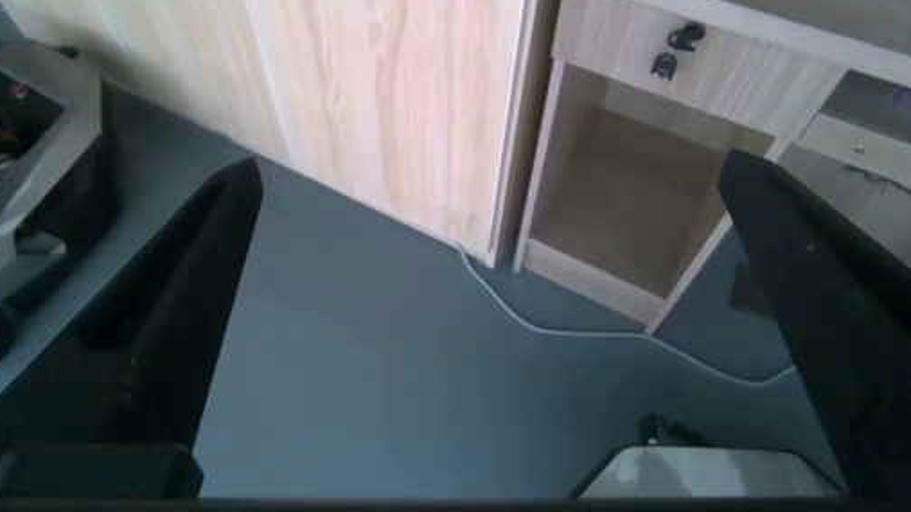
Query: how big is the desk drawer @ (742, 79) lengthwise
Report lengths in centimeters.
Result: 29.5 cm
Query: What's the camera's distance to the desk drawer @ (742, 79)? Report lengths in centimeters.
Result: 65.2 cm
